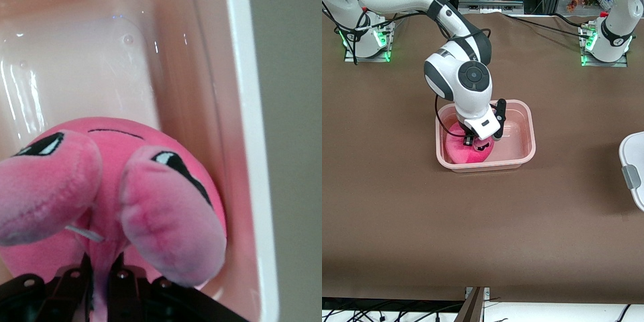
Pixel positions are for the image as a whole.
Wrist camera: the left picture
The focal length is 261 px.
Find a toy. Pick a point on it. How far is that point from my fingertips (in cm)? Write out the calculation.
Where the fingertips would meet: at (107, 256), depth ≈ 16.4 cm
Toy: at (109, 201), depth ≈ 11.9 cm
Ahead = object depth - fingertip depth = 11.9 - 16.4 = -4.5 cm
Right of the fingertips ≈ 0.4 cm
Down from the fingertips ≈ -4.2 cm
Total distance = √(ahead² + right² + down²) = √((-4.5)² + 0.4² + (-4.2)²) = 6.2 cm
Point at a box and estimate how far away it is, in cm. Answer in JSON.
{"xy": [243, 134], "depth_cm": 15.5}
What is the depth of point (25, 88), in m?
0.274
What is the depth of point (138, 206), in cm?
10.4
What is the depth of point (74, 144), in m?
0.114
